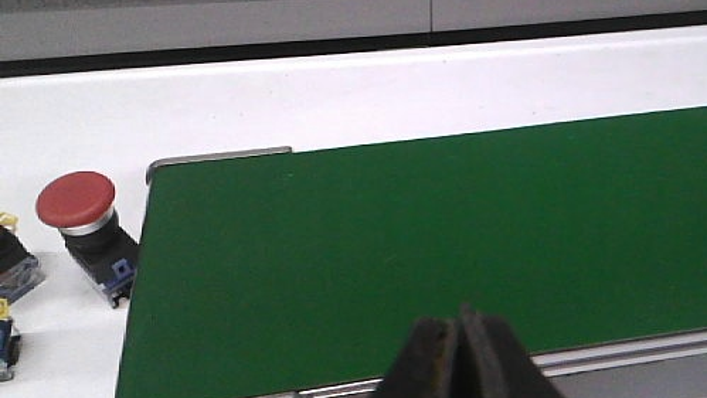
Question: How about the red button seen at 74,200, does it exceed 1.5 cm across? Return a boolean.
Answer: True

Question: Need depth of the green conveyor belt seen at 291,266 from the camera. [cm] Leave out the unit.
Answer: 34

